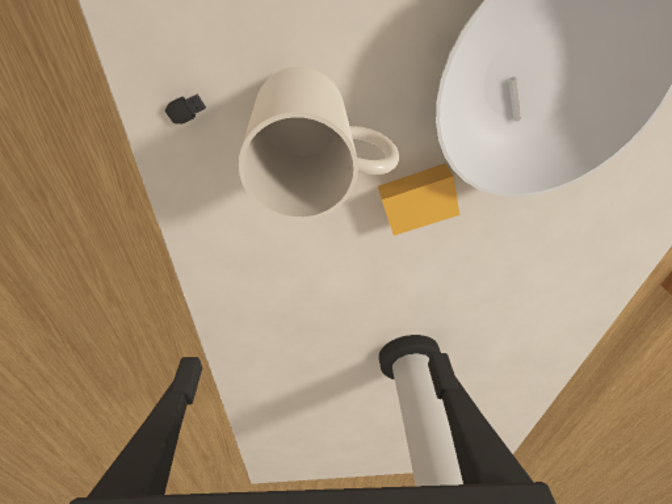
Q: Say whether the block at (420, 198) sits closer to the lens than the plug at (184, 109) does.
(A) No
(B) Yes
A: (A)
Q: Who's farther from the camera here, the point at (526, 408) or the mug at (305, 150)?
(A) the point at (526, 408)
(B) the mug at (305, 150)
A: (A)
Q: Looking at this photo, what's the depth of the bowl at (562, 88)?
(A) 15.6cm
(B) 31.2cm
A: (B)
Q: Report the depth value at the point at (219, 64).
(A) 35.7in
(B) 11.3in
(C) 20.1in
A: (B)
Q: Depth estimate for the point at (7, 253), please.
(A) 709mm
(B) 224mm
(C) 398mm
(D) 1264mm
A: (D)
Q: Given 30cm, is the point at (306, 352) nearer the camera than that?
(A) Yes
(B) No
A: (B)
